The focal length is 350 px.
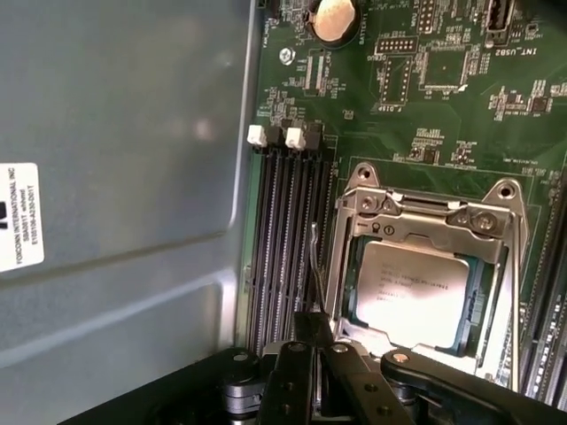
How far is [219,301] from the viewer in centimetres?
19.5

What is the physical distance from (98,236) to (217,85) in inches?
3.32

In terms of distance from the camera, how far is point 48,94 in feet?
0.322

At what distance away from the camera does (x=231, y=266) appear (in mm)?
193

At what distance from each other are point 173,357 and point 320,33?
16.8 cm

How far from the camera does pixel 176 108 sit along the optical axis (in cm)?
14.1

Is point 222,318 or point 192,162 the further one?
point 222,318

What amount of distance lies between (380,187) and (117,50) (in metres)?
0.113

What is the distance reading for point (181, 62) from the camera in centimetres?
13.8

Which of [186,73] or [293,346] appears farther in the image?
[186,73]

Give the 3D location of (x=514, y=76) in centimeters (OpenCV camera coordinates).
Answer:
(8.5, -5.2, 12.8)

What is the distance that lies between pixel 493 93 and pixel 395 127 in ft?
0.122

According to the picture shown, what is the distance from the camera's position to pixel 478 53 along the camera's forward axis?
0.434 feet

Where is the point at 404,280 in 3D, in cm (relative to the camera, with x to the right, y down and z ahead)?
(5.1, 2.7, 14.7)

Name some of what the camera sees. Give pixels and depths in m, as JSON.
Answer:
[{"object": "socket", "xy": [423, 266], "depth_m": 0.143}, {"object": "cpu", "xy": [413, 297], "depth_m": 0.146}]

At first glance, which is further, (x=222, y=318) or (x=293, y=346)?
(x=222, y=318)

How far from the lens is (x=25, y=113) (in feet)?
0.309

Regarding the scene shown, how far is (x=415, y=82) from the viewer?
0.144 meters
